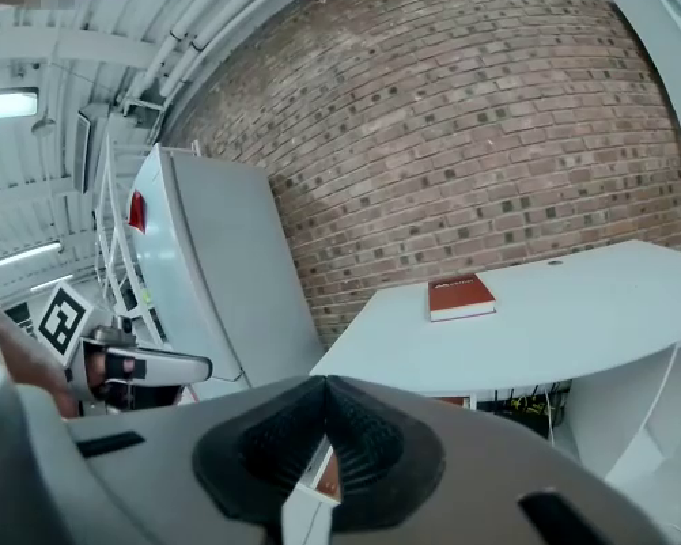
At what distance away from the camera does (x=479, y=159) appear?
0.660m

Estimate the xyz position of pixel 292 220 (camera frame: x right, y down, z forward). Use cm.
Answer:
(-25.6, -28.1, 107.4)

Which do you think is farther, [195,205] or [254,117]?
[254,117]

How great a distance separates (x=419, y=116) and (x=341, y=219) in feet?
1.852

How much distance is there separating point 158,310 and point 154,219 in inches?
17.45

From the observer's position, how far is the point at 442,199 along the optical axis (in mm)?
761

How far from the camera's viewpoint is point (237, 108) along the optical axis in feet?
3.381

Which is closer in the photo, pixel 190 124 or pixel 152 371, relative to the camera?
pixel 152 371

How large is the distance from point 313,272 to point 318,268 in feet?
0.143

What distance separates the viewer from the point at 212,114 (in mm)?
1126

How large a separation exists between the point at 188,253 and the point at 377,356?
2.082ft

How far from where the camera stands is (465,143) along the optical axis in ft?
2.176

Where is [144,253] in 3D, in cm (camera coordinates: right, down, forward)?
(-82.9, -8.7, 66.4)

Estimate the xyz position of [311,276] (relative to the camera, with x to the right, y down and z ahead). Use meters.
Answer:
(-0.157, 0.022, 1.115)

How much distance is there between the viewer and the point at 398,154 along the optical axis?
780 millimetres

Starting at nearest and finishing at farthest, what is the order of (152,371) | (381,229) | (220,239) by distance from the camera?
(152,371) → (220,239) → (381,229)

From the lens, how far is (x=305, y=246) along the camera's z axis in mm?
1084

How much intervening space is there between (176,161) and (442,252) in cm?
107.6

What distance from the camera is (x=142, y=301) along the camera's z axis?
742 millimetres

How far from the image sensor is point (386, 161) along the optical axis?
2.649 feet

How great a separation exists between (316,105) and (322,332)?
1228 mm

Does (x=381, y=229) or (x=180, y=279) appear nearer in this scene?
(x=180, y=279)

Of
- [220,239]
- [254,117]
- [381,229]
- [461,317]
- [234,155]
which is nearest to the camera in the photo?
[461,317]
